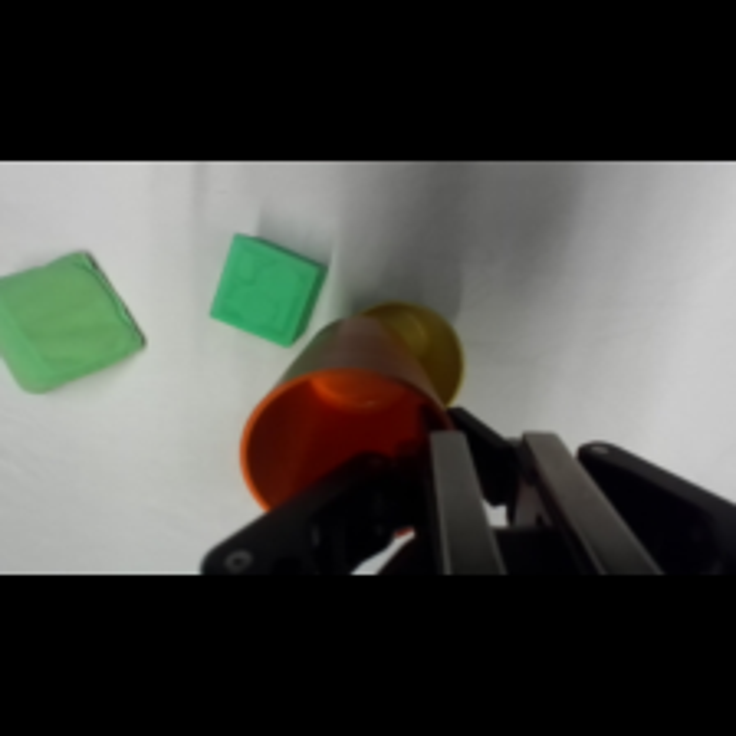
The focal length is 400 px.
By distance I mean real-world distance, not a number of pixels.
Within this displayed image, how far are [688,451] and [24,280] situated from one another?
0.513 meters

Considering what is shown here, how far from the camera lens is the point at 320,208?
28.6cm

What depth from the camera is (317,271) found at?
0.815 feet

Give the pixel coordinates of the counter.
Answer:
(625, 297)

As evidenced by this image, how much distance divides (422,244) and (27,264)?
0.978 feet

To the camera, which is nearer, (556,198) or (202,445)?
(556,198)

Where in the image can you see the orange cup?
(336, 418)

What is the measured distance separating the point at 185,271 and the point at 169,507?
8.11 inches

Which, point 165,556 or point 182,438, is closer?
point 182,438

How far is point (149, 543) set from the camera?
0.360 m

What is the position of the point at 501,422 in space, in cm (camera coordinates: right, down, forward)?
(10.7, 4.0, 32.2)

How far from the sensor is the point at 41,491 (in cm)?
35.0

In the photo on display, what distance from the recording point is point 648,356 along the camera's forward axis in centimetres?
30.6

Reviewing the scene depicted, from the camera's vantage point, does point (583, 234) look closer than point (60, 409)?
Yes

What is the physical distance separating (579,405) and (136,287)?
358 mm

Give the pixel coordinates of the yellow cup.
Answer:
[425,343]

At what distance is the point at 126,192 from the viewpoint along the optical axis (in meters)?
0.287

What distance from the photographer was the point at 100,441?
0.336m

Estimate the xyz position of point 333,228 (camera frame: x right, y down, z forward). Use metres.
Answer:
(-0.026, -0.105, 0.289)

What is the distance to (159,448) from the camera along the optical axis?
1.103 ft
